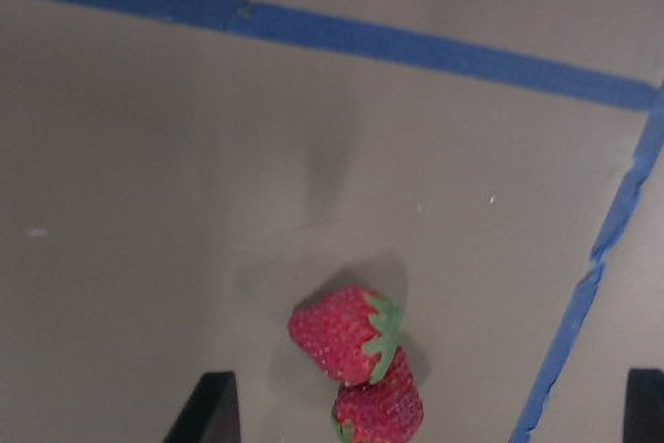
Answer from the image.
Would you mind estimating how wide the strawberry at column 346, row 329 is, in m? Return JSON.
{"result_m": 0.03}

